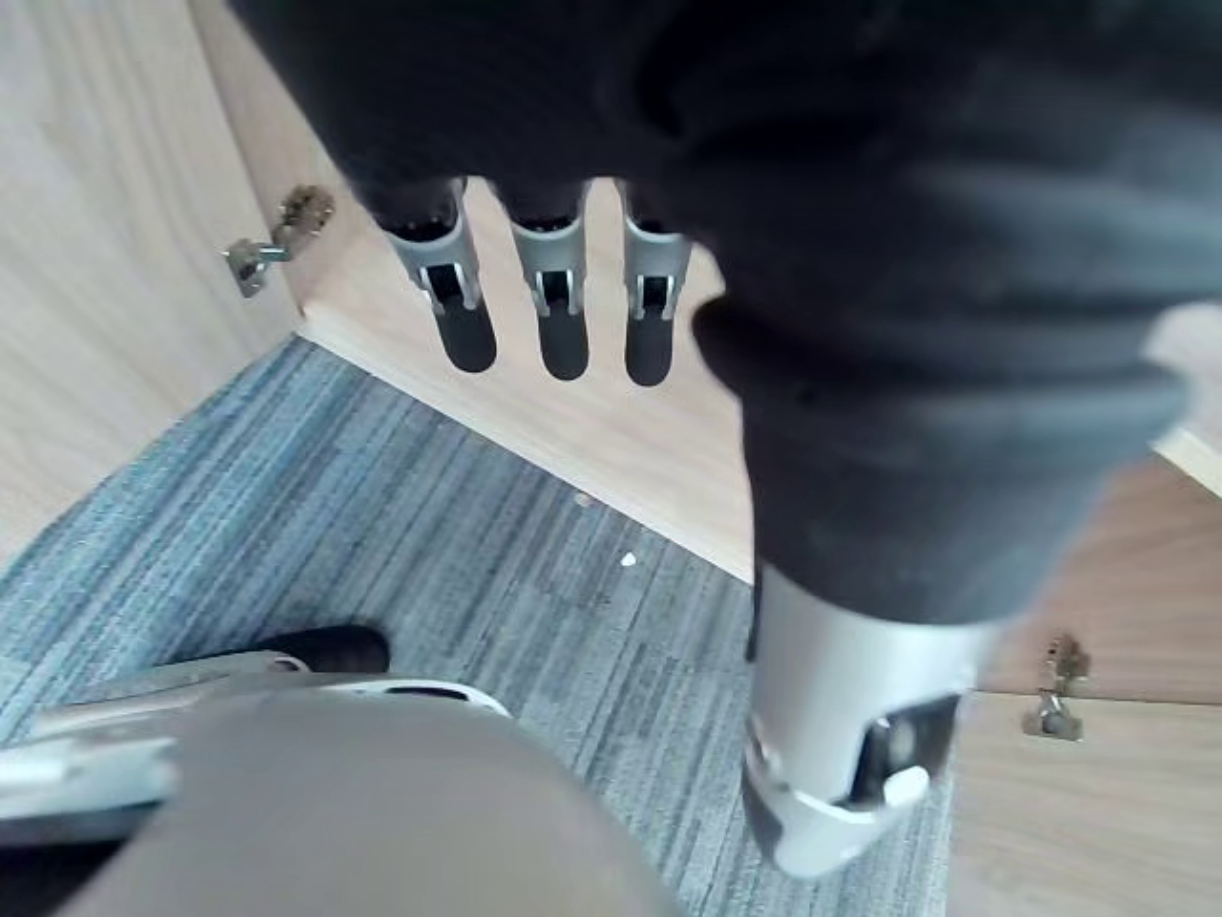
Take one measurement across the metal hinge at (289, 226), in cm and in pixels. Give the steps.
Actual size ~ 10.1 cm
Edge pixels: (235, 278), (326, 191)
Apparent size = sqrt((326 - 235)**2 + (278 - 191)**2) = 126 px
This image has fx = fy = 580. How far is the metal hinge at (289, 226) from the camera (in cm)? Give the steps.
Depth = focal length * actual size / apparent size = 580 * 10.1 / 126 = 46.5 cm
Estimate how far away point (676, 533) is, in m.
0.662
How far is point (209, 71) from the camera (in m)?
0.319
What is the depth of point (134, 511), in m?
0.524
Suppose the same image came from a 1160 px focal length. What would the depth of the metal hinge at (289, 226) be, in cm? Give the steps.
Depth = focal length * actual size / apparent size = 1160 * 10.1 / 126 = 93.0 cm
